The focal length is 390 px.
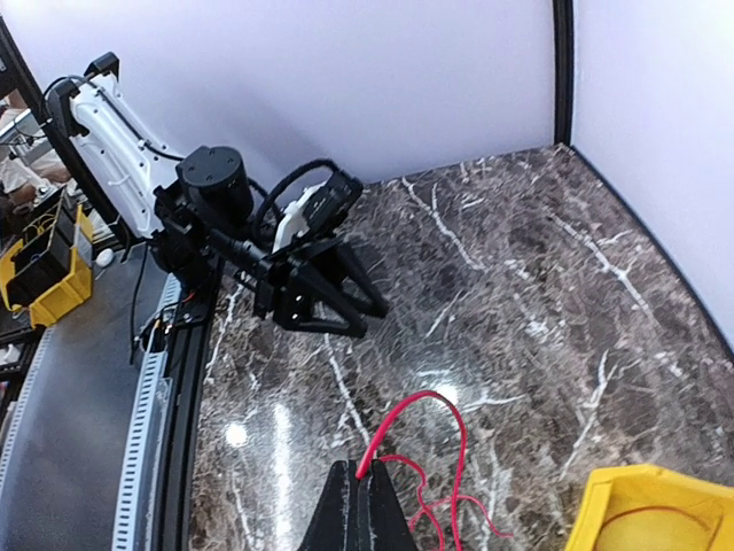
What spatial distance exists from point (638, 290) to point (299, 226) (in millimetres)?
451

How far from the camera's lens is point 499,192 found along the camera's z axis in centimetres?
64.4

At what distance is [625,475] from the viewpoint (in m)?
0.261

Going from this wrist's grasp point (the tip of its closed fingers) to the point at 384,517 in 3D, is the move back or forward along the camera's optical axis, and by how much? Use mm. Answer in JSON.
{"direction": "back", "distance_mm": 27}

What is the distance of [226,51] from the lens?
0.579 metres

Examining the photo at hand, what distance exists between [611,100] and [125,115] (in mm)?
736

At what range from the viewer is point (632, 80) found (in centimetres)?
45.6

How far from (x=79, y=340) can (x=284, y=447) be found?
525 millimetres

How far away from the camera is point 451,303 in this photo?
0.515m

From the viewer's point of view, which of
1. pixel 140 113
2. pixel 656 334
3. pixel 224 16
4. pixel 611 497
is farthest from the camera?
pixel 140 113

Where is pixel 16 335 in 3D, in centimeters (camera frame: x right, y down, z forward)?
(-81.5, 14.2, 69.2)

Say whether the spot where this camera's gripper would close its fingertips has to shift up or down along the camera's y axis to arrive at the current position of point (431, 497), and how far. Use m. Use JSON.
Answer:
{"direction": "down", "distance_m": 0.174}

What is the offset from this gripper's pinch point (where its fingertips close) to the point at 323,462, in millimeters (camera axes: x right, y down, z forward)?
(-37, 156, 315)

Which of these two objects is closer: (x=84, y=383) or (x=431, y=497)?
(x=431, y=497)

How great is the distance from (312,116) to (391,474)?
1.981 feet

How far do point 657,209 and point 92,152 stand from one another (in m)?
0.823

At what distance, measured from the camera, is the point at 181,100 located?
62.8cm

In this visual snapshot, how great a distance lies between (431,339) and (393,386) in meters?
0.078

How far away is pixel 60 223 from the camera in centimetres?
72.9

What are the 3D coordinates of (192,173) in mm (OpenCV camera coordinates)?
(-149, -93, 328)

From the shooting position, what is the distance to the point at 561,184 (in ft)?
2.034

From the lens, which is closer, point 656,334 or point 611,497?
point 611,497

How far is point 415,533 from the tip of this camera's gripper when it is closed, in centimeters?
32.0

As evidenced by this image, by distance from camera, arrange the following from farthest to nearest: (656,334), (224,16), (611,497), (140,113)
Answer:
1. (140,113)
2. (224,16)
3. (656,334)
4. (611,497)

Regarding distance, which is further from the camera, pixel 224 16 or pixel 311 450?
pixel 224 16

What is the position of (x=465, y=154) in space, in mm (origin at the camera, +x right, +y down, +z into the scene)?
(227, -254, 772)

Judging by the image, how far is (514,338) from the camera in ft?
1.491
